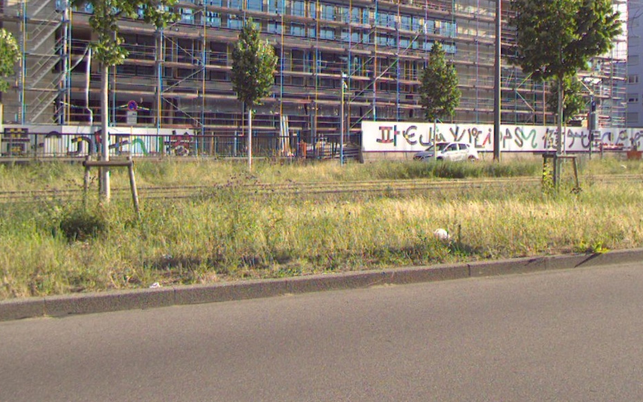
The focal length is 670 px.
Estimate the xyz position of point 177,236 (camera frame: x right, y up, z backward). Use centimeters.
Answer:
(-169, -39, -794)

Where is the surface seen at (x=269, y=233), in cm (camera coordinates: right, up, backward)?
(-63, -37, -826)

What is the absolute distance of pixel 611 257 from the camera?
305 inches

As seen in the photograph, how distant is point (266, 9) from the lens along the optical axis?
1895 inches

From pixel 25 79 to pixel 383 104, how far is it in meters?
28.4

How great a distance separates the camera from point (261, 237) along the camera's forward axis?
8.17 metres

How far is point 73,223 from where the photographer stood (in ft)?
29.4

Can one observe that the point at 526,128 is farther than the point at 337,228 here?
Yes

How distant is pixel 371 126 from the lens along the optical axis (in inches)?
1884

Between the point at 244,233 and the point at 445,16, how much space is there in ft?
189

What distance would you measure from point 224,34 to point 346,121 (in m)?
11.9

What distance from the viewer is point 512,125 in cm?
5596

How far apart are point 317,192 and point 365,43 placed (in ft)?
135

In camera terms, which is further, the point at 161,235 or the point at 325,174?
the point at 325,174

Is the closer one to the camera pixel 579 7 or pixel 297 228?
pixel 297 228

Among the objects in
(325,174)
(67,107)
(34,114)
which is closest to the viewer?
(325,174)

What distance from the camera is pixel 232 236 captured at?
26.3 ft

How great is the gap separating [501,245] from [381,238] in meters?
1.38

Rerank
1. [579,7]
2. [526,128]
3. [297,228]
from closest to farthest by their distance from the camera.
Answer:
[297,228]
[579,7]
[526,128]

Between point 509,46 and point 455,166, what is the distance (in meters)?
13.0

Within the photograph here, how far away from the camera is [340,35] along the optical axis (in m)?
53.7

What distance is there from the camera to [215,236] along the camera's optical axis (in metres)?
8.07

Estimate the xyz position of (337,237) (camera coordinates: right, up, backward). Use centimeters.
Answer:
(18, -41, -794)
